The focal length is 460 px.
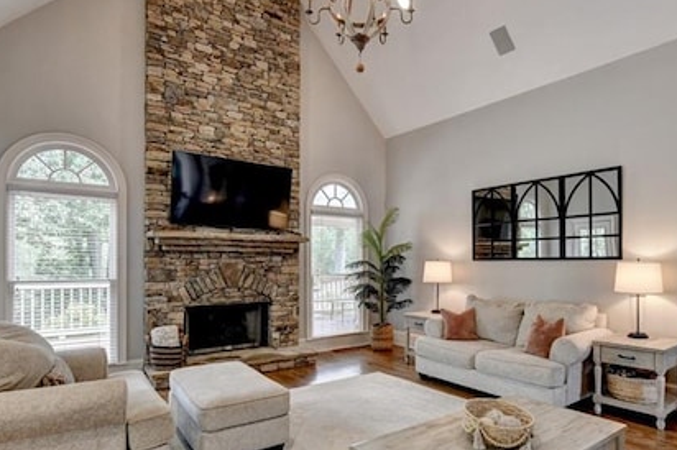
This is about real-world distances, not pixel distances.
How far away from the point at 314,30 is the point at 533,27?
3312mm

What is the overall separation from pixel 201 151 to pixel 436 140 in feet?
10.1

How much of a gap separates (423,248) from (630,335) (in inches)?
122

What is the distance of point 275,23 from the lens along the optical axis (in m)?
6.54

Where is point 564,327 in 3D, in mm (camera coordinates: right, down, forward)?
(2093, 949, 4078)

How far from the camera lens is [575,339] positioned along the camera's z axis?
3.79 meters

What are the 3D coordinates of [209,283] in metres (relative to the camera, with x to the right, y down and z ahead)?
(-1.55, 0.72, 5.75)

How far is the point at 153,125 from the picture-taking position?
556 cm

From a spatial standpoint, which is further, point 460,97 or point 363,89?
point 363,89

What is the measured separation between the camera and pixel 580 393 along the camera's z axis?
379 centimetres

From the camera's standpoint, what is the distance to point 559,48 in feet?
15.2

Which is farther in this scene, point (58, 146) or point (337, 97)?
point (337, 97)

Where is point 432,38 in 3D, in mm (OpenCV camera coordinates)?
(1142, -2198, 5558)

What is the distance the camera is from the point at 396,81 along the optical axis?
642 cm

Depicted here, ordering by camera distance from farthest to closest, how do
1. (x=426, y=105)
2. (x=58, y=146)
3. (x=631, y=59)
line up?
(x=426, y=105)
(x=58, y=146)
(x=631, y=59)

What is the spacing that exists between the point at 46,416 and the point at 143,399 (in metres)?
0.62

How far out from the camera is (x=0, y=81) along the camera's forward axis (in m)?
4.89

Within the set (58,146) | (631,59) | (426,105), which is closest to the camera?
(631,59)

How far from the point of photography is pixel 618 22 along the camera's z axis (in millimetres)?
4123

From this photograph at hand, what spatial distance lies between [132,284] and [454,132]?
4379mm

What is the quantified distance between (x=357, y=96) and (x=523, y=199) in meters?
3.19

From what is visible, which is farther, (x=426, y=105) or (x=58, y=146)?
(x=426, y=105)

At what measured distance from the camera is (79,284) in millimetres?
5161
